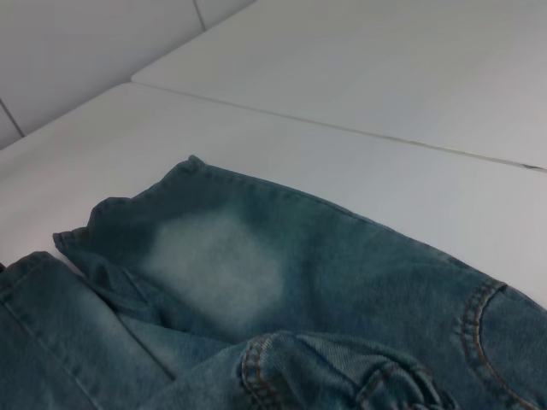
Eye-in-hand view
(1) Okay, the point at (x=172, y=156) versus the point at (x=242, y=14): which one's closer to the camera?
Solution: the point at (x=172, y=156)
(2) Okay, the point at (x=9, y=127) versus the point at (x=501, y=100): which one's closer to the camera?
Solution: the point at (x=501, y=100)
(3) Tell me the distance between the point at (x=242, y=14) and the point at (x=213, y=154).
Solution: 535 mm
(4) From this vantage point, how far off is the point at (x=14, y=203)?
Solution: 657 mm
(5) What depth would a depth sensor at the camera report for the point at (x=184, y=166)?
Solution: 582 mm
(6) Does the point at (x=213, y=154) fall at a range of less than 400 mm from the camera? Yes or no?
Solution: no
